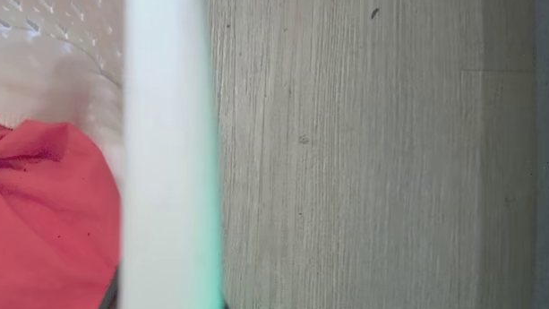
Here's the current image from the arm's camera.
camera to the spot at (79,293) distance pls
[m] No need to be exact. Depth: 0.16 m.
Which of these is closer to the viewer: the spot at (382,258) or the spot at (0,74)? That would be the spot at (0,74).
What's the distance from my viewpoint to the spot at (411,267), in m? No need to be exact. Close to 0.29 m.
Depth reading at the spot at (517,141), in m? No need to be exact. I'd say 0.31 m.
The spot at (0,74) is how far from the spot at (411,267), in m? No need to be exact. Approximately 0.25 m.
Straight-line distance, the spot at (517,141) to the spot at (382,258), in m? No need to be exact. They're about 0.11 m apart.
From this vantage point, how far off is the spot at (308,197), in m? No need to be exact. 0.29 m from the camera.
